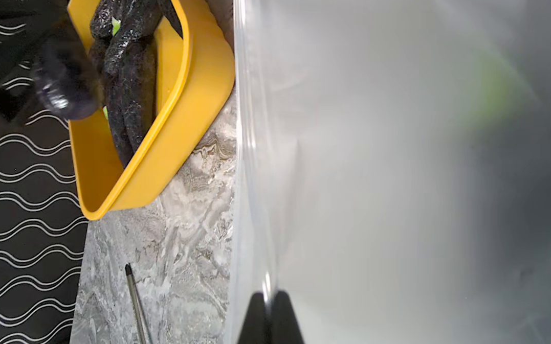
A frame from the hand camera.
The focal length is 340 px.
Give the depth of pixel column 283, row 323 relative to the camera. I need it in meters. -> 0.085 metres
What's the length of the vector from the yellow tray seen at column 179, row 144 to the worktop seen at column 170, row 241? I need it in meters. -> 0.114 metres
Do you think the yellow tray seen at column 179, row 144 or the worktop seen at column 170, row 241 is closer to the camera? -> the yellow tray
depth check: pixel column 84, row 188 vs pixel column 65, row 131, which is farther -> pixel column 65, row 131
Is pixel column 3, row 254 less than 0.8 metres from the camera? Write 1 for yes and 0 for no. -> 1
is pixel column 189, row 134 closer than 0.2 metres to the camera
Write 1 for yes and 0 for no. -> 0
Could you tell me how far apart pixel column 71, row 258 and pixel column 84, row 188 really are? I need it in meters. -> 0.270 metres
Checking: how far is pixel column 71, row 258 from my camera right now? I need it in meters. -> 0.601 metres
